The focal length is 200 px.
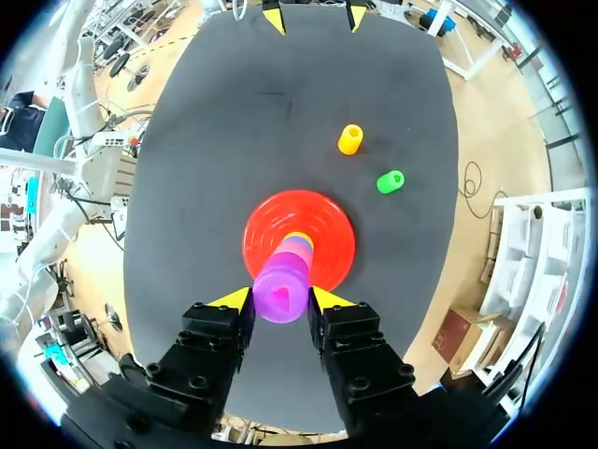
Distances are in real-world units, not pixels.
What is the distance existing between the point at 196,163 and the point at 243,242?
177mm

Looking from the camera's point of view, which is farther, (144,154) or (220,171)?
(144,154)

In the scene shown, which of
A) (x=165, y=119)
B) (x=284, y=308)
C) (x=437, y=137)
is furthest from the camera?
(x=165, y=119)

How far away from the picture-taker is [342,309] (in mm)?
88

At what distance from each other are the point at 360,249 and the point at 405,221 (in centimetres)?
8.8

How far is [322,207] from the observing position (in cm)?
27.5

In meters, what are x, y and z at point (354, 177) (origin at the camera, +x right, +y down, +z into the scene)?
(0.102, -0.064, 0.289)

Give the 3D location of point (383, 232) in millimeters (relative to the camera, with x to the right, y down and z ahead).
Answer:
(149, 21, 283)

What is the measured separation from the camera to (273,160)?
0.31 m

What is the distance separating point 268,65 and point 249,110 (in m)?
0.12

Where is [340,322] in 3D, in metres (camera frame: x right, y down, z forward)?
(0.023, 0.046, 0.077)

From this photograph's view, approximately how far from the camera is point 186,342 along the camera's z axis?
0.211 feet

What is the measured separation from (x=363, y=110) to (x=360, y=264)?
0.838 ft

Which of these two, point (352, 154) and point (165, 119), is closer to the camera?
point (352, 154)

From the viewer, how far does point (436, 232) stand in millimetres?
265

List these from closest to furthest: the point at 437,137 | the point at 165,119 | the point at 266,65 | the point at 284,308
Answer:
the point at 284,308, the point at 437,137, the point at 266,65, the point at 165,119

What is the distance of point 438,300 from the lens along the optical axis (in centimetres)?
92.1

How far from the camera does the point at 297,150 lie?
0.993ft

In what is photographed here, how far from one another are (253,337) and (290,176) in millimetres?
297

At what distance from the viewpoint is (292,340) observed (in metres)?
0.31

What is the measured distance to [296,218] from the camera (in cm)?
28.1

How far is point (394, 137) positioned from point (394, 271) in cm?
22.3

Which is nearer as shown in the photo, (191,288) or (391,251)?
(391,251)
